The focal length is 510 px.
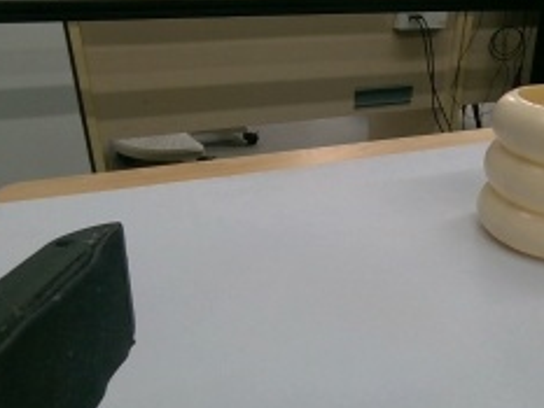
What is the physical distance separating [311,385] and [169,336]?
8.2 cm

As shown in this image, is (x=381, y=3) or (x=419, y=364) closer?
(x=419, y=364)

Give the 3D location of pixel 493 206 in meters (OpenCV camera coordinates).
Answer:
(0.153, 0.002, 0.337)

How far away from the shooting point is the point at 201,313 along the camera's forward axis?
28.7 centimetres

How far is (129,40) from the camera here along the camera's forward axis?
4.476 ft

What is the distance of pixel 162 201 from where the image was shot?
42.0 cm

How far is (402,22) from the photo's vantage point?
151.7 centimetres

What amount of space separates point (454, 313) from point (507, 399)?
0.209 feet

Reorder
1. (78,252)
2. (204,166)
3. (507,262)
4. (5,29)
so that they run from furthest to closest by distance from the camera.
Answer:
(5,29) > (204,166) > (507,262) > (78,252)

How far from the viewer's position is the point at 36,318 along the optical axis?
65mm

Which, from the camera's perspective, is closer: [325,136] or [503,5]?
[503,5]

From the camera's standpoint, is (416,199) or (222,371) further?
(416,199)

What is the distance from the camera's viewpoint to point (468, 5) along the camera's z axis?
1242 mm

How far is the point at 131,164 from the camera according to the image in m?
1.979

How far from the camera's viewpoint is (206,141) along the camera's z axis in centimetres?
223.5

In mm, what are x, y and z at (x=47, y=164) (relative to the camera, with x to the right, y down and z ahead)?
(-598, -106, 1416)

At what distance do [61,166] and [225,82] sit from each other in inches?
19.87

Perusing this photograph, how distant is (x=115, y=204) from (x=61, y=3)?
0.759 meters

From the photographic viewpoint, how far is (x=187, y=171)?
0.520 m

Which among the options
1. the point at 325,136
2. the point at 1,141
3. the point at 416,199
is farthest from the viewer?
the point at 325,136

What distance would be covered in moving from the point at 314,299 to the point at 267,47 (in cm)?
127.6

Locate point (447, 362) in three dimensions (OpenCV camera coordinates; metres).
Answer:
(0.087, 0.079, 0.243)

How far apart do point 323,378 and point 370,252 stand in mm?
121
